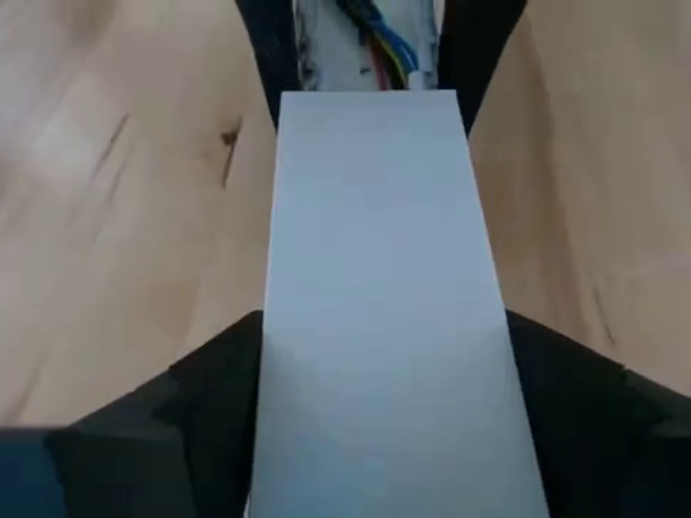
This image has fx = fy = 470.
Depth of pixel [402, 308] from the viewer?
(1) 4.5 centimetres (2) 1.1 centimetres (3) 2.2 centimetres (4) 9.0 centimetres
4
What's the range from the camera to pixel [167, 160]?
(1) 8.6 centimetres (2) 18.8 centimetres (3) 41.0 centimetres (4) 89.3 centimetres
2
Estimate depth: pixel [602, 199].
(1) 36.4 centimetres (2) 160.9 centimetres (3) 76.6 centimetres (4) 17.3 centimetres
4
